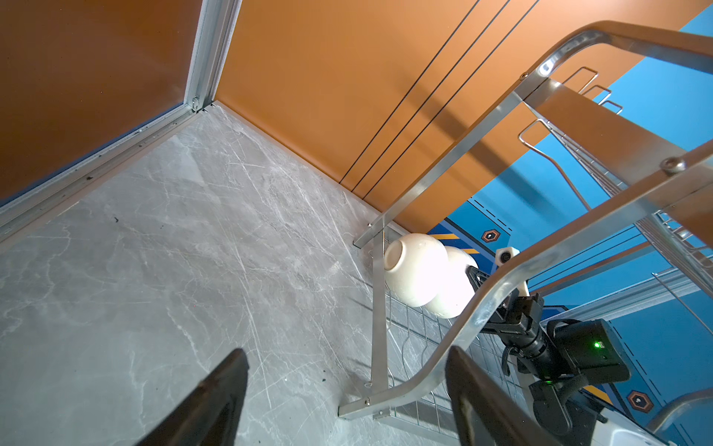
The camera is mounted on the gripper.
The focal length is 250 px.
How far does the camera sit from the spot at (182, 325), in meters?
0.259 m
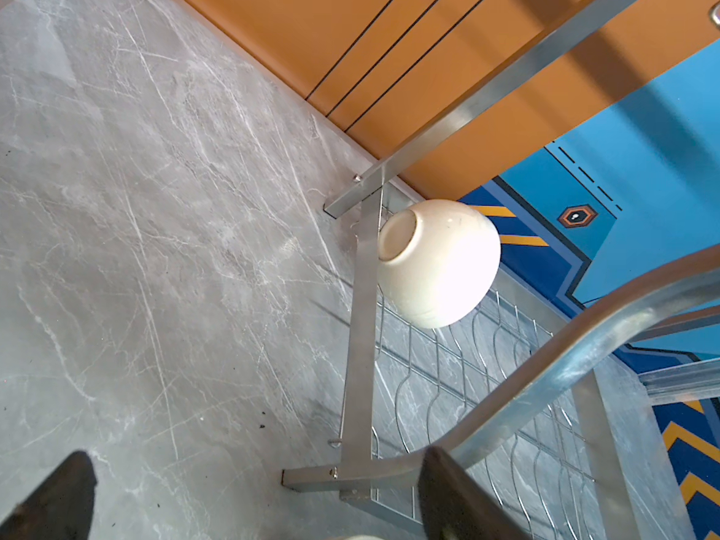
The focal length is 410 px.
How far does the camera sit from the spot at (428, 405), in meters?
0.462 m
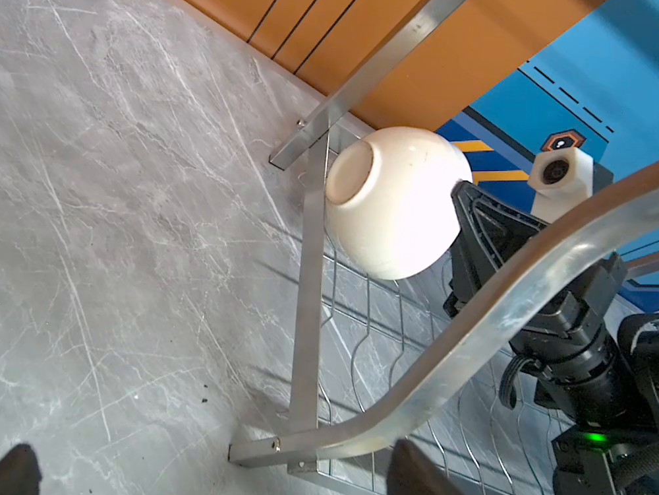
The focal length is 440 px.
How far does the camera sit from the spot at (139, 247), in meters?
0.315 m
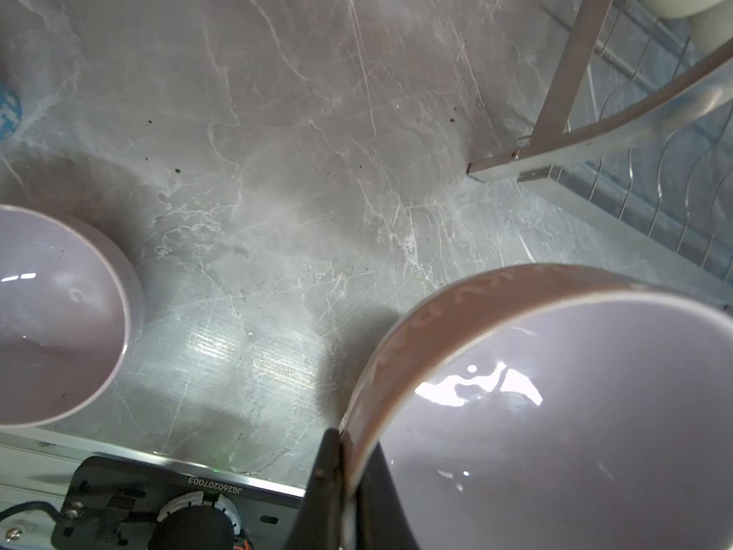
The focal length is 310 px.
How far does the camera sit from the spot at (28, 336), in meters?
0.208 m
